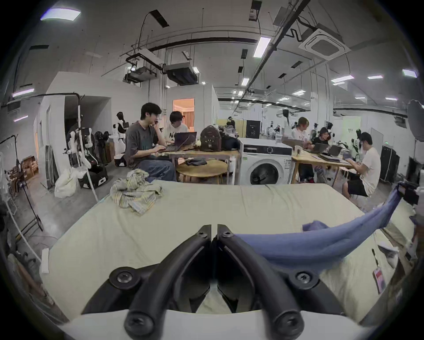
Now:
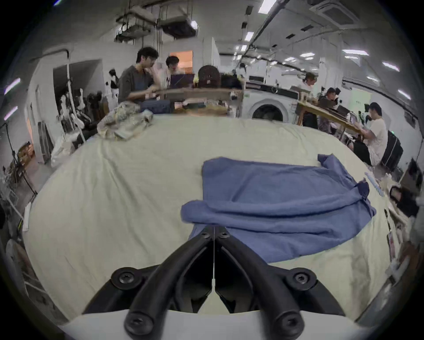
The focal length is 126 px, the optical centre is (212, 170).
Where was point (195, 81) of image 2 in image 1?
[197, 143]
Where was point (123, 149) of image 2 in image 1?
[140, 225]
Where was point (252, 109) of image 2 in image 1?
[250, 170]
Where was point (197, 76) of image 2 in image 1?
[200, 138]
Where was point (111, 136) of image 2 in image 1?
[125, 205]
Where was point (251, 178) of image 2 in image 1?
hidden
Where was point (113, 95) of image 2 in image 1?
[120, 138]
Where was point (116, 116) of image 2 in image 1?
[129, 184]
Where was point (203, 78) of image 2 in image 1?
[205, 141]
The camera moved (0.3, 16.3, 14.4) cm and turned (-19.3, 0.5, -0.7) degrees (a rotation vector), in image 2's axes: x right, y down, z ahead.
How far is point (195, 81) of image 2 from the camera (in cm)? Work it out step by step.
In image 1: (197, 143)
Lens distortion: too large to triangulate
Depth by eye ≈ 103.1 cm
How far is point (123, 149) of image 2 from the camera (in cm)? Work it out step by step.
In image 1: (140, 225)
Lens distortion: too large to triangulate
Depth by eye ≈ 42.6 cm
